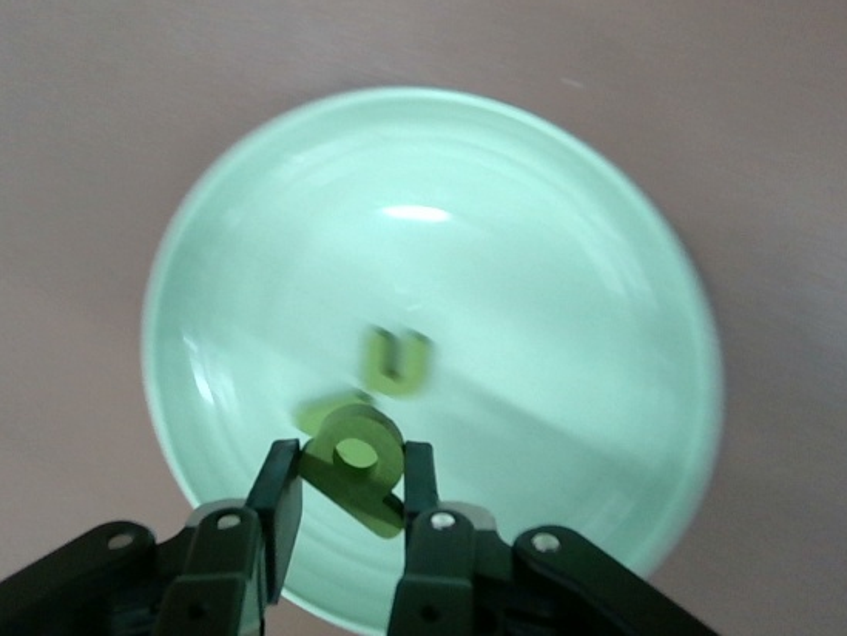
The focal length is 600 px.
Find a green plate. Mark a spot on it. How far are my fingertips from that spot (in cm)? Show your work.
Where the fingertips would meet: at (350, 498), depth ≈ 16.4 cm
Green plate: at (442, 215), depth ≈ 21.2 cm
Ahead = object depth − fingertip depth = 21.2 − 16.4 = 4.8 cm
Right of the fingertips ≈ 3.0 cm
Down from the fingertips ≈ -8.2 cm
Distance = √(ahead² + right² + down²) = √(4.8² + 3.0² + (-8.2)²) = 10.0 cm
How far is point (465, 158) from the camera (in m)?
0.20
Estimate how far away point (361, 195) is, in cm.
21.7
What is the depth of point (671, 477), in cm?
19.5
